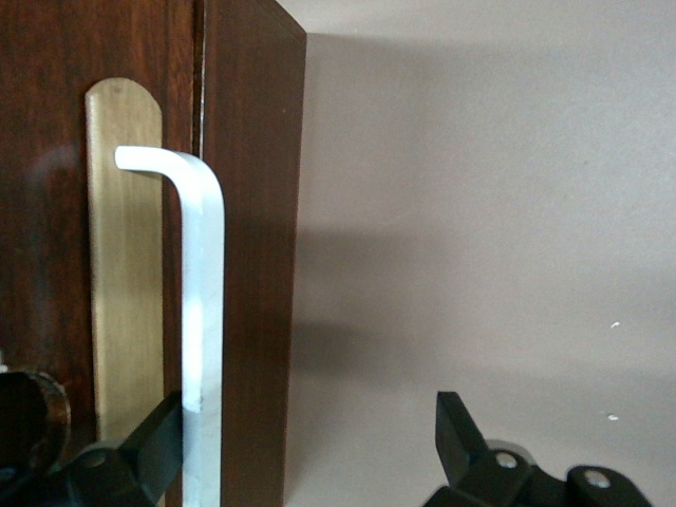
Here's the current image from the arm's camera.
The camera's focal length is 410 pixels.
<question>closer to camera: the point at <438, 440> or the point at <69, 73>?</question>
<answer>point at <69, 73></answer>
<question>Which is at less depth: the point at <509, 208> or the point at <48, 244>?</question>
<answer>point at <48, 244></answer>
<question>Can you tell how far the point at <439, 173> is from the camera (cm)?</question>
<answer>25.0</answer>
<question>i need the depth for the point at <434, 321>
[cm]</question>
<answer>26.2</answer>
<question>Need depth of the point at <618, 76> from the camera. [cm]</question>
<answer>21.5</answer>
